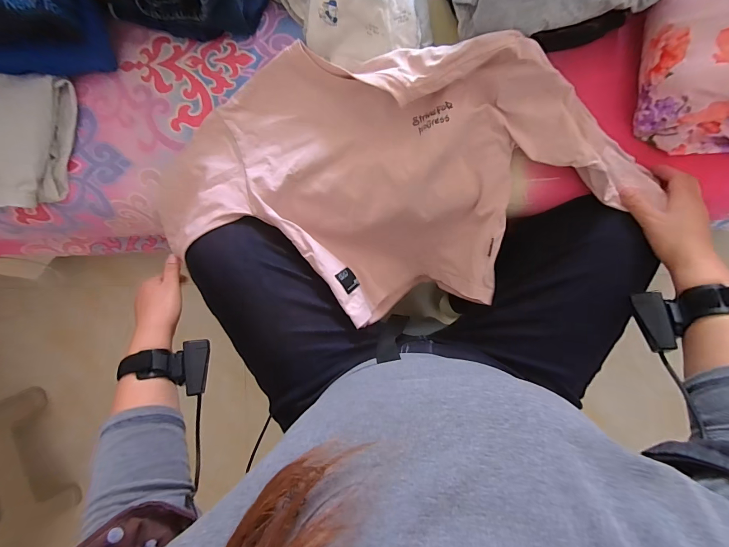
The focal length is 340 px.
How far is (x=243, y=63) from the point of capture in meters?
0.485

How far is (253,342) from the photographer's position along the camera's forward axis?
48.2 cm

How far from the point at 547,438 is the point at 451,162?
370 mm

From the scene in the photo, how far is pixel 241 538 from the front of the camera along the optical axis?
177 millimetres

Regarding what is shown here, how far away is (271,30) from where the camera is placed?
48.1cm

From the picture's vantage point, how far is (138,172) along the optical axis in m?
0.496

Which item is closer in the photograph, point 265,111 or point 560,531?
point 560,531

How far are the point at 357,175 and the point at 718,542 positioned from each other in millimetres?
462

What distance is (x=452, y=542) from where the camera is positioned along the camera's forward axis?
7.11 inches

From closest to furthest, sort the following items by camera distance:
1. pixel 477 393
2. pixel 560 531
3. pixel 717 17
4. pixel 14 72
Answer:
pixel 560 531, pixel 477 393, pixel 717 17, pixel 14 72

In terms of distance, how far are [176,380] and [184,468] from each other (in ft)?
0.341

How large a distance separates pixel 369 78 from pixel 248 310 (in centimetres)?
34.9

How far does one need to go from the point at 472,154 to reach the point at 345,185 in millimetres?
185

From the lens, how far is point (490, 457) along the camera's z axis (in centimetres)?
21.4

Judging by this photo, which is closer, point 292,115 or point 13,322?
point 292,115

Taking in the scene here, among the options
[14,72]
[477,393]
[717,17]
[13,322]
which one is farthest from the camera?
[13,322]

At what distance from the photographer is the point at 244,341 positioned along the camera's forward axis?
48.9cm

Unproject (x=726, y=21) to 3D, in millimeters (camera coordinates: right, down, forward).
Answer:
(377, -262, 349)

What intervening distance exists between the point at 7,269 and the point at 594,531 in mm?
1127

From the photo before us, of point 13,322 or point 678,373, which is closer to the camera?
point 678,373

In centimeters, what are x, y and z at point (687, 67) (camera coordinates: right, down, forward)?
(36.5, -23.3, 37.9)

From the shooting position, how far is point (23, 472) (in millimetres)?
819

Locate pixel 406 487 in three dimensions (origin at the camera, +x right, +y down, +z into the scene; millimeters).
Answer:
(26, 129, 204)
